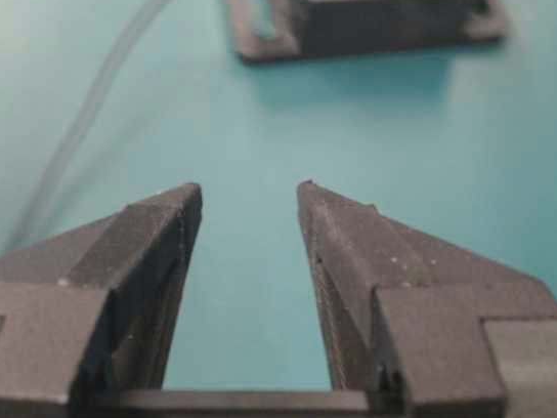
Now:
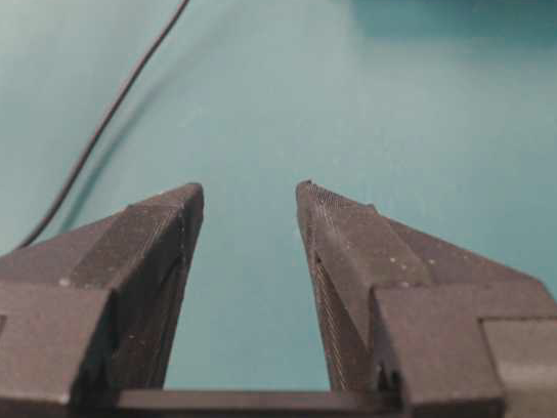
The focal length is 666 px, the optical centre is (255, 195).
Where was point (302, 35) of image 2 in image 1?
[212, 113]
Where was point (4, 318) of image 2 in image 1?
on the gripper
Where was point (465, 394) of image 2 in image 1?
on the gripper
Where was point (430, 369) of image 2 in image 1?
on the gripper
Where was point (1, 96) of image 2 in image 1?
out of view
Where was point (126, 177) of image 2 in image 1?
hidden
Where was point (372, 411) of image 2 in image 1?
on the gripper
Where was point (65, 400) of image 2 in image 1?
on the gripper
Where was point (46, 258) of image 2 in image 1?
on the gripper
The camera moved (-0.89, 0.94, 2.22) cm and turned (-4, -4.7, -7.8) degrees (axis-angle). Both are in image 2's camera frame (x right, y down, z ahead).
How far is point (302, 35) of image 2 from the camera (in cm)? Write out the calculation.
Same point in image 1: (212, 113)
Lens distortion: small
Corrected for the turn = (212, 113) rotated by (4, 4.7, 7.8) degrees = (281, 64)
Parallax in y = 64 - 35 = 29 px
Pixels from centre = 64 - 195 = -131 px
Depth = (focal length * move down - pixels from centre * move ahead) / parallax = (666 * 0.94 - (-131) * 2.22) / 29 = (626.04 - (-290.82)) / 29 = 916.86 / 29 = 31.6 cm
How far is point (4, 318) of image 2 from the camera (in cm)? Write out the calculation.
Same point in image 1: it moves with the camera, so can't triangulate
Depth ~ 7.6 cm
